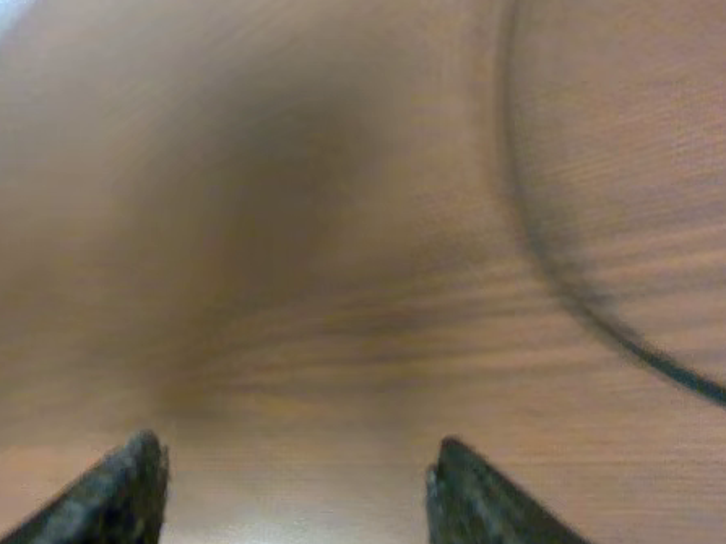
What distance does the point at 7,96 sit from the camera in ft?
1.489

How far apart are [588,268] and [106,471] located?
5.86 inches

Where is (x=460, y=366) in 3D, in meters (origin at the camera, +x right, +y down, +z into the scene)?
(0.033, 0.033, 0.188)

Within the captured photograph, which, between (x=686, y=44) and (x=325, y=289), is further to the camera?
(x=325, y=289)

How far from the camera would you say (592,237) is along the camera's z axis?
0.173 metres

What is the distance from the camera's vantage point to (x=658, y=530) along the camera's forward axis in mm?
152

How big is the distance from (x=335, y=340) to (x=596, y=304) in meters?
0.096

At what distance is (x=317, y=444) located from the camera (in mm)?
212

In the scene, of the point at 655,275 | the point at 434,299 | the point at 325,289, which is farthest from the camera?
the point at 325,289

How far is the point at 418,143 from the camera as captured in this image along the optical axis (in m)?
0.212

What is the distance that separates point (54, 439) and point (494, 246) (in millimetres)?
295

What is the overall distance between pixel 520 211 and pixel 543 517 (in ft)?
0.436

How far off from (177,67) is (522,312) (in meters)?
0.253

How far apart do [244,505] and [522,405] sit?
0.129 meters

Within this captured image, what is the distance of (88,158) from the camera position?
352 mm

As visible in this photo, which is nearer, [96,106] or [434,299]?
[434,299]

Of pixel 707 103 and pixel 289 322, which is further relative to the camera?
pixel 289 322

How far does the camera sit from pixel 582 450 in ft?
0.539

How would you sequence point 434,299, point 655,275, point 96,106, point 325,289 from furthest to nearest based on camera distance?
point 96,106, point 325,289, point 434,299, point 655,275

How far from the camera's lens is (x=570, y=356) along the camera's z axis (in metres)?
0.170

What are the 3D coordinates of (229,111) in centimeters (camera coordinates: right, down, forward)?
(-7.2, -8.7, 27.8)

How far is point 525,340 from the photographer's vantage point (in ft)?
0.585

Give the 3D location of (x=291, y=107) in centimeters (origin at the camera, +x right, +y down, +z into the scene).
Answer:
(-3.5, -8.0, 25.3)
